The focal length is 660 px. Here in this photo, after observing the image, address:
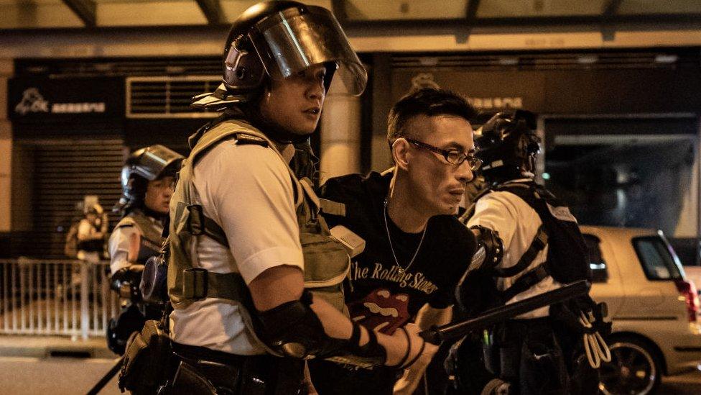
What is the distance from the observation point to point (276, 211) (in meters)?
1.67

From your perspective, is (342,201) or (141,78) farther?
(141,78)

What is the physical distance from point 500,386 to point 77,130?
35.5 feet

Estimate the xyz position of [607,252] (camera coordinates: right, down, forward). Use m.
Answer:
(2.46, 0.53, 6.34)

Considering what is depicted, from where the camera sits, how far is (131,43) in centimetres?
1198

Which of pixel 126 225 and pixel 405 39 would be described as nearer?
pixel 126 225

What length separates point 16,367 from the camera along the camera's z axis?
297 inches

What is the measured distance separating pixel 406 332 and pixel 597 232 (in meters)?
5.04

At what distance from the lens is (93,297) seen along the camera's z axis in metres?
8.79

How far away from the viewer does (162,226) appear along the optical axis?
15.4 feet

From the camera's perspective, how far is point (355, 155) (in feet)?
37.6

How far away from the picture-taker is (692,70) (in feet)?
36.0

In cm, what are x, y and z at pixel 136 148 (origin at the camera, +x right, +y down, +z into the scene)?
(-391, -89, 1206)

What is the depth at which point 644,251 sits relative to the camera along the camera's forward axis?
20.9 ft

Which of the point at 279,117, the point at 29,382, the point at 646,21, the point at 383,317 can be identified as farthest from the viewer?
the point at 646,21

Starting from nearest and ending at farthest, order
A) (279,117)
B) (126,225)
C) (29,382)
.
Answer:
(279,117)
(126,225)
(29,382)

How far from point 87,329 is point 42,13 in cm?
629

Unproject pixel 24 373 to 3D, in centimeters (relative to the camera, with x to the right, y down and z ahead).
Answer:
(-353, 191, 717)

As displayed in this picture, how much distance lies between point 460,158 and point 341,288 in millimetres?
808

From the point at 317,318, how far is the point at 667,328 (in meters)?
5.44

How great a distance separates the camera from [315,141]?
38.2 ft

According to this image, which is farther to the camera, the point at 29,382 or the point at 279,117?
the point at 29,382

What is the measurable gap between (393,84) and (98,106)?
5.37 meters
